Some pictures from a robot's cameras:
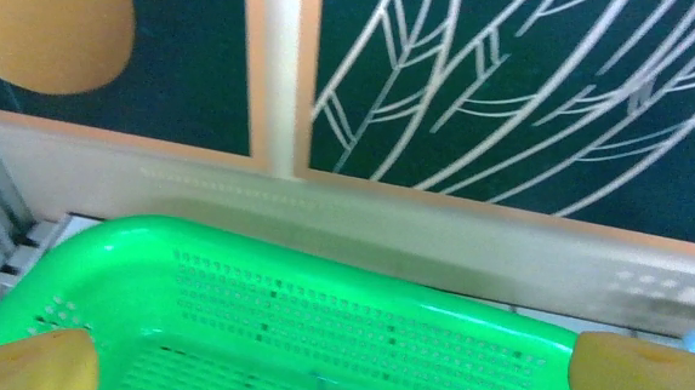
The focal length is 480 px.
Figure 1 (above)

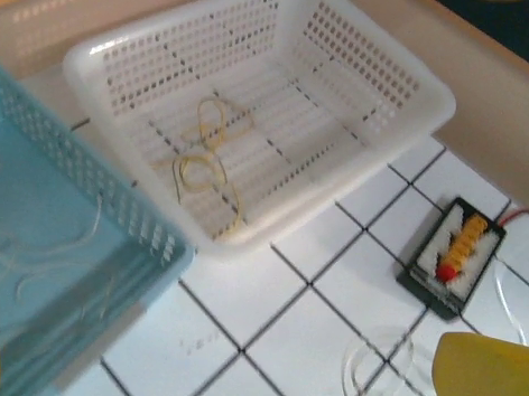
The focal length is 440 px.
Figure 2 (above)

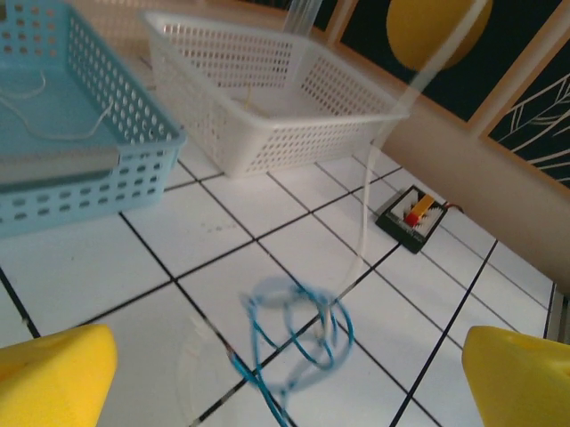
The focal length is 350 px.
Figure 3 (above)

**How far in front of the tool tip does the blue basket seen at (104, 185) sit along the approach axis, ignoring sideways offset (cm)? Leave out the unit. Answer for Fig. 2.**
29.4

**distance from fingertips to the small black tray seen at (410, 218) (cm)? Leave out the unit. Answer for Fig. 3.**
42.0

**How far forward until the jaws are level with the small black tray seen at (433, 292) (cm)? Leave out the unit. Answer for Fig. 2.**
28.6

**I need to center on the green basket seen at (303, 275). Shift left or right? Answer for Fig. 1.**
left

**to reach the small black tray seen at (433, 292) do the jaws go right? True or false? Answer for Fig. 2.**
true

